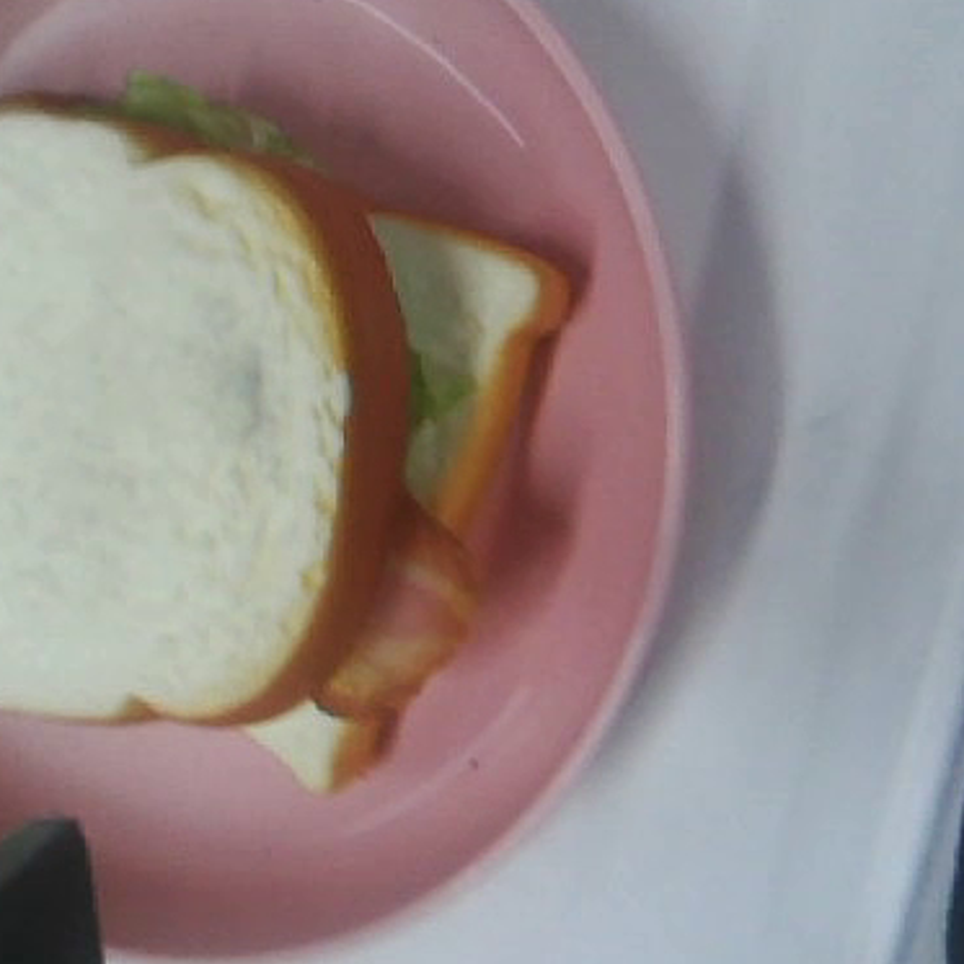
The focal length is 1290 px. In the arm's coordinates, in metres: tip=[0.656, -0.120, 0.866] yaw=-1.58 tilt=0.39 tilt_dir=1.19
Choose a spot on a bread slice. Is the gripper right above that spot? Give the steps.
Bread slice: pixel (65, 432)
Spot straight below the gripper: (735, 580)
Offset right in the picture ≈ -0.100 m
Offset up in the picture ≈ 0.029 m
Picture right, in the arm's axes = (cos(yaw), sin(yaw)) = (cos(-1.58), sin(-1.58)) = (-0.009, -1.000)
Picture up, in the arm's axes = (-sin(yaw), cos(yaw)) = (1.000, -0.009)
Move = offset right × picture right + offset up × picture up = -0.100 × (-0.009, -1.000) + 0.029 × (1.000, -0.009) = (0.030, 0.100) m
New position = tip + move = (0.656, -0.120) + (0.030, 0.100) = (0.686, -0.020) m
Distance to move = √(0.030² + 0.100²) = 0.104 m
Lined up (within 0.02 m)? 0.104 ≥ 0.02, so no
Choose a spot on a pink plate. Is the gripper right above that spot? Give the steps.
Pink plate: pixel (438, 96)
Spot straight below the gripper: (735, 580)
Offset right in the picture ≈ -0.057 m
Offset up in the picture ≈ 0.085 m
Picture right, in the arm's axes = (cos(yaw), sin(yaw)) = (cos(-1.58), sin(-1.58)) = (-0.009, -1.000)
Picture up, in the arm's axes = (-sin(yaw), cos(yaw)) = (1.000, -0.009)
Move = offset right × picture right + offset up × picture up = -0.057 × (-0.009, -1.000) + 0.085 × (1.000, -0.009) = (0.086, 0.056) m
New position = tip + move = (0.656, -0.120) + (0.086, 0.056) = (0.742, -0.064) m
Distance to move = √(0.086² + 0.056²) = 0.103 m
Lined up (within 0.02 m)? 0.103 ≥ 0.02, so no
